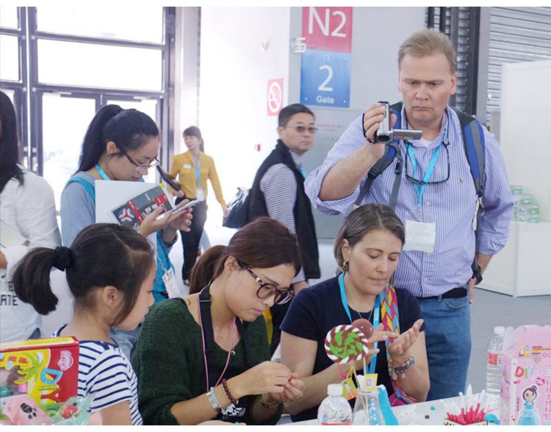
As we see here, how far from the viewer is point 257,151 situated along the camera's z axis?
363 inches

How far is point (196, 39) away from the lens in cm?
1077

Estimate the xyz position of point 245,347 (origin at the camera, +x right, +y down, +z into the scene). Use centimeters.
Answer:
(-9, 39, 189)

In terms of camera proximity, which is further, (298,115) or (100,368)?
(298,115)

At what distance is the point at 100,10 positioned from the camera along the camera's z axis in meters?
10.2

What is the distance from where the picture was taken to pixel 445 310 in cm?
216

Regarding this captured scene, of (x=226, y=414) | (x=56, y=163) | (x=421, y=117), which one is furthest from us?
(x=56, y=163)

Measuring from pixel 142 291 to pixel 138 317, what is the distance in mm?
67

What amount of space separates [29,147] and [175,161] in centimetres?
423

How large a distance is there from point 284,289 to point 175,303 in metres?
0.31

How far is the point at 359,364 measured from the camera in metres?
1.88

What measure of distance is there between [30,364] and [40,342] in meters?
0.05

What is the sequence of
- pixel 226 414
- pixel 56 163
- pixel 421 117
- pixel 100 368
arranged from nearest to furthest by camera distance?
pixel 100 368 < pixel 226 414 < pixel 421 117 < pixel 56 163

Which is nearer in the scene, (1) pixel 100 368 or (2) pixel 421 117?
(1) pixel 100 368

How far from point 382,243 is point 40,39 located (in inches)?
361

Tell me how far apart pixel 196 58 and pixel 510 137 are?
5.86 meters

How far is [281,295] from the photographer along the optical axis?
5.96 feet

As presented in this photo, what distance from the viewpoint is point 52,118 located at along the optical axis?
33.4 ft

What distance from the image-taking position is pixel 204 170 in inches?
268

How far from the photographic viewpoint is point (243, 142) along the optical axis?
9.60 metres

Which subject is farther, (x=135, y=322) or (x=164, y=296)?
(x=164, y=296)

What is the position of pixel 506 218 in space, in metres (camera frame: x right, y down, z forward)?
(0.87, 0.01, 2.41)

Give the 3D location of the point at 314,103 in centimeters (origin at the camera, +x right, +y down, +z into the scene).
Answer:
(51, -149, 842)
